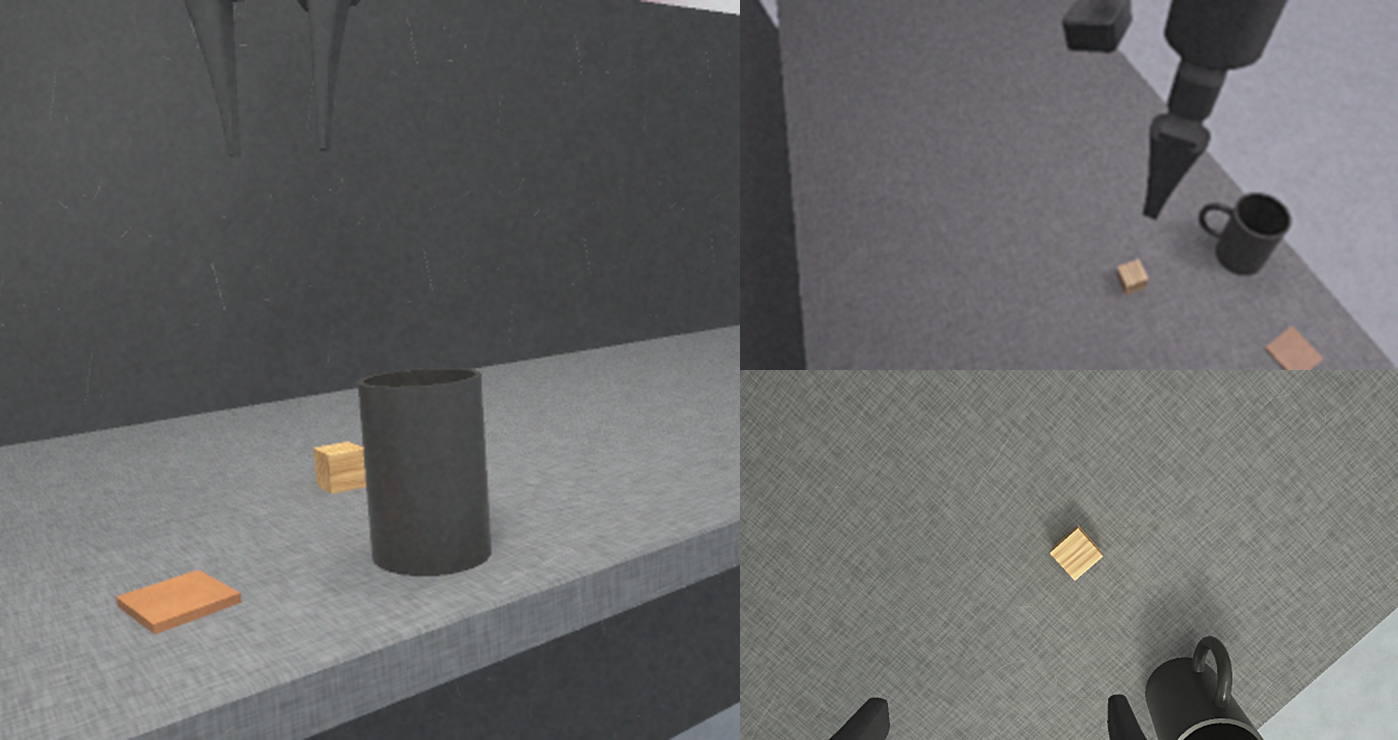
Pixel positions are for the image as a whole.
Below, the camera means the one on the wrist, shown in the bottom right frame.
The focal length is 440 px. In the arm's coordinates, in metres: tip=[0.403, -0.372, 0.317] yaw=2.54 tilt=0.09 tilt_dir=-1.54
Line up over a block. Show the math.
Block: pixel (1076, 552)
Spot straight below the gripper: (1050, 561)
Gap right in the picture ≈ 0.022 m
Gap up in the picture ≈ 0.013 m
Picture right, in the arm's axes = (cos(yaw), sin(yaw)) = (cos(2.54), sin(2.54)) = (-0.824, 0.566)
Picture up, in the arm's axes = (-sin(yaw), cos(yaw)) = (-0.566, -0.824)
Move = gap right × picture right + gap up × picture up = 0.022 × (-0.824, 0.566) + 0.013 × (-0.566, -0.824) = (-0.025, 0.002) m
Goal = tip + move = (0.403, -0.372) + (-0.025, 0.002) = (0.378, -0.370) m
Length of the move = √((-0.025)² + 0.002²) = 0.025 m
Lined up already (within 0.02 m)? 0.025 ≥ 0.02, so no
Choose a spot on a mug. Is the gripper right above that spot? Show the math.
Mug: pixel (1195, 700)
Spot straight below the gripper: (1050, 561)
Gap right in the picture ≈ 0.106 m
Gap up in the picture ≈ -0.086 m
Picture right, in the arm's axes = (cos(yaw), sin(yaw)) = (cos(2.54), sin(2.54)) = (-0.824, 0.566)
Picture up, in the arm's axes = (-sin(yaw), cos(yaw)) = (-0.566, -0.824)
Move = gap right × picture right + gap up × picture up = 0.106 × (-0.824, 0.566) + (-0.086) × (-0.566, -0.824) = (-0.039, 0.131) m
Goal = tip + move = (0.403, -0.372) + (-0.039, 0.131) = (0.364, -0.241) m
Length of the move = √((-0.039)² + 0.131²) = 0.137 m
Lined up (within 0.02 m)? 0.137 ≥ 0.02, so no
